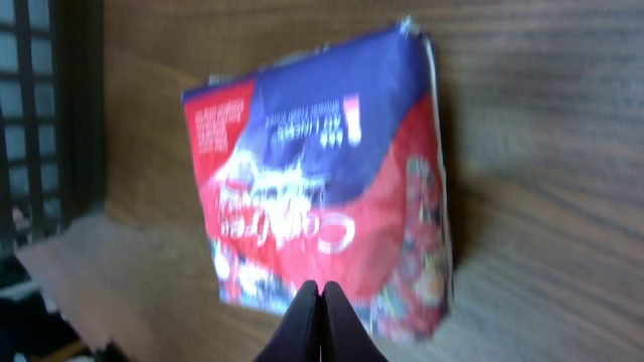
- viewer distance to pixel (55,17): 0.276 m.
- pixel (594,76) camera depth: 0.125 m.
- distance from camera to pixel (478,101): 0.148 m.
- camera-nearest of pixel (146,311) and pixel (191,252): Pixel (191,252).
- pixel (86,75) depth (from camera): 0.313 m.
